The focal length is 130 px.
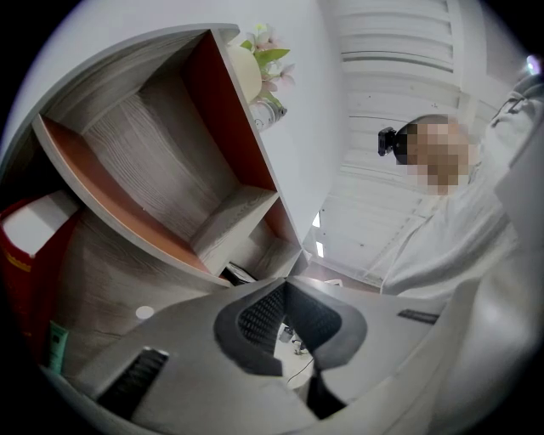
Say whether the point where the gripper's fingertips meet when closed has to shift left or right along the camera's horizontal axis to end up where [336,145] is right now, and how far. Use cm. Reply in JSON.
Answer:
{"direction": "right", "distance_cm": 51.3}

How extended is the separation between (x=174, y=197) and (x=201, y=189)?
0.060m

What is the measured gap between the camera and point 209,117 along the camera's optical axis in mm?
194

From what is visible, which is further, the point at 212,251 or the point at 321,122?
the point at 321,122

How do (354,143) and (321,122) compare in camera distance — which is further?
(354,143)

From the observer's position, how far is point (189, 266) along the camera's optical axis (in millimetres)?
159

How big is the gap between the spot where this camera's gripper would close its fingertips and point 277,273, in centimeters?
39.5

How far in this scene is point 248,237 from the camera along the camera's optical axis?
0.432 m

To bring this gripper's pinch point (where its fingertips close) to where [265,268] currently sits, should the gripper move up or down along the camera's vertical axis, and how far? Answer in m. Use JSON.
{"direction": "down", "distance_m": 0.159}

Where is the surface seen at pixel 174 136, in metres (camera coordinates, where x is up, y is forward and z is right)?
(0.150, 0.181, -0.190)

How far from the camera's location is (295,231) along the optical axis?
1.319 feet

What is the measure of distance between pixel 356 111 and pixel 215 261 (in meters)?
1.831

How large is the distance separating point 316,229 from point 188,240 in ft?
12.969

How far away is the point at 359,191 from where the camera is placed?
1.928 meters

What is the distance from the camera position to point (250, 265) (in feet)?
1.563

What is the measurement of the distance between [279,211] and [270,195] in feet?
0.269

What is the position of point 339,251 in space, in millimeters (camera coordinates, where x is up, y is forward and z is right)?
(-1296, 4187, 2277)

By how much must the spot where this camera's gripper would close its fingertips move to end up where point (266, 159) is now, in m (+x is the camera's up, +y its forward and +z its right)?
(0.154, 0.106, -0.024)

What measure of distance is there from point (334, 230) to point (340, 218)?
65.2cm

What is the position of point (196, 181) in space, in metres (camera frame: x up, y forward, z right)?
(0.075, 0.249, -0.172)

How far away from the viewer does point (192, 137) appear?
0.687 feet

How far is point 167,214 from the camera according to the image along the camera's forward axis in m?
0.219

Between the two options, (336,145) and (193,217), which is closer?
(193,217)

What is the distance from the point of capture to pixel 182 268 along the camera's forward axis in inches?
5.86

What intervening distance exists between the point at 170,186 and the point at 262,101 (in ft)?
0.883

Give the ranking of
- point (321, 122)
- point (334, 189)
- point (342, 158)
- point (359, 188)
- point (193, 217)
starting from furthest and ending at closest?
1. point (334, 189)
2. point (359, 188)
3. point (342, 158)
4. point (321, 122)
5. point (193, 217)

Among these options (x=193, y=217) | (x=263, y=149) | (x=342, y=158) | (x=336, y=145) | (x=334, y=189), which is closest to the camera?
(x=263, y=149)
